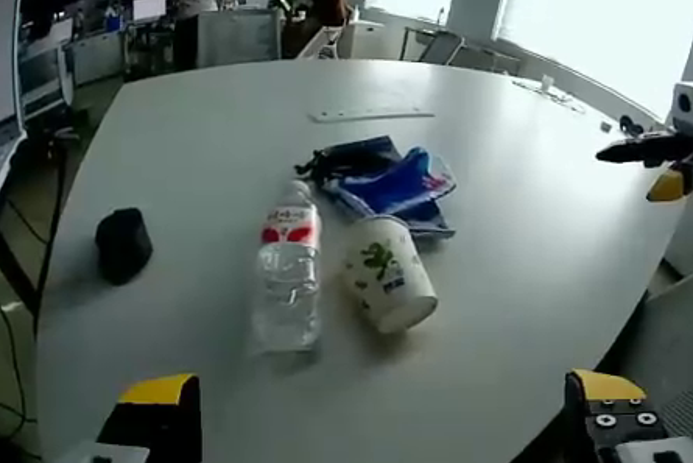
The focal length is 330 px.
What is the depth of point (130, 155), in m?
0.409
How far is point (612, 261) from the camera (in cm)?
40.0
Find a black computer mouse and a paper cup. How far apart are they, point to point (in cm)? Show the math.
Black computer mouse: at (122, 240), depth ≈ 24.5 cm
Paper cup: at (385, 275), depth ≈ 24.3 cm
Gap across the image ≈ 25.5 cm
Depth gap = 24.5 − 24.3 = 0.2 cm
Distance = √(gap across the image² + depth gap²) = √(25.5² + 0.2²) = 25.5 cm
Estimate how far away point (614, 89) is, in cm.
184.8
